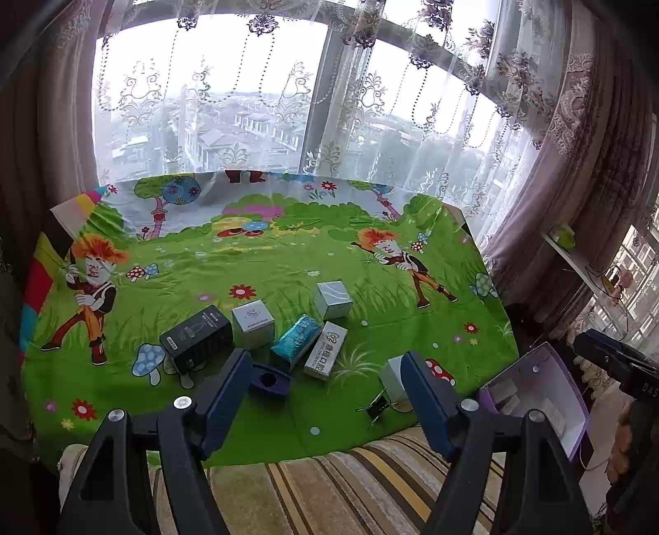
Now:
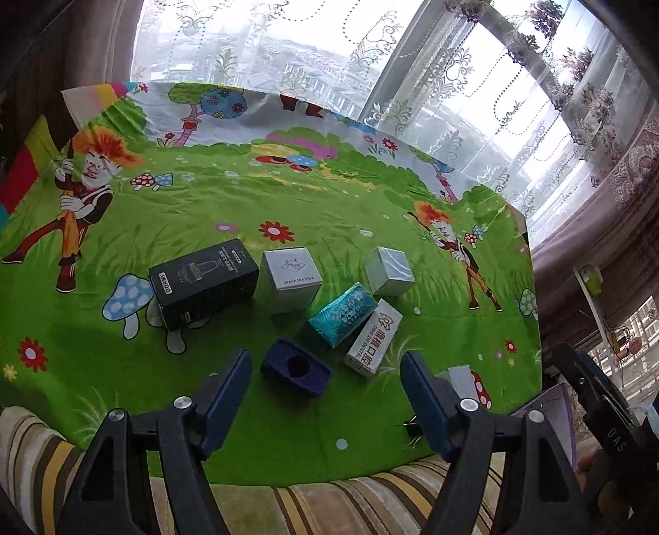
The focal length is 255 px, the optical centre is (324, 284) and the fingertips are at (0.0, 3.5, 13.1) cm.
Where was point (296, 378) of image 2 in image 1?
[268, 387]
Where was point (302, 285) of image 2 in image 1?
[260, 326]
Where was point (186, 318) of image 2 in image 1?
[190, 363]
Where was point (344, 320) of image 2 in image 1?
[296, 343]
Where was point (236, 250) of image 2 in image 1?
[213, 313]
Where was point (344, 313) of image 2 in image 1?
[296, 338]
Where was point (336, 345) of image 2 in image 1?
[295, 361]
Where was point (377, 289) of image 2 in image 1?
[324, 315]
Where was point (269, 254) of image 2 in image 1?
[235, 310]
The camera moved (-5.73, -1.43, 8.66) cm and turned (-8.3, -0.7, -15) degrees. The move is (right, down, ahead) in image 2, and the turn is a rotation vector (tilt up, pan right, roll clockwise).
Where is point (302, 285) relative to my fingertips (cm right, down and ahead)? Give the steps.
Match in image 1: (260, 326)
Lens distortion: too large to triangulate
Depth by eye: about 19.8 cm
Right of the camera = (x - centre x) * depth / focal length = (302 - 324) * 19.8 / 255 = -1.7 cm
Down from the camera = (y - centre y) * depth / focal length = (285 - 284) * 19.8 / 255 = 0.1 cm
From the fingertips = (right, down, depth) - fingertips = (-1.7, 0.1, 19.8) - (0.0, 3.5, 13.1) = (-1.7, -3.4, 6.7) cm
Is that point where the fingertips would close? no
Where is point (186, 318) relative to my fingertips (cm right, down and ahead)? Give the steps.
Match in image 1: (190, 363)
Lens distortion: too large to triangulate
Depth by eye: about 17.4 cm
Right of the camera: about -10.6 cm
Down from the camera: about 2.6 cm
From the fingertips = (right, down, depth) - fingertips = (-10.6, 2.6, 17.4) - (0.0, 3.5, 13.1) = (-10.6, -0.9, 4.3) cm
Is that point where the fingertips would close? no
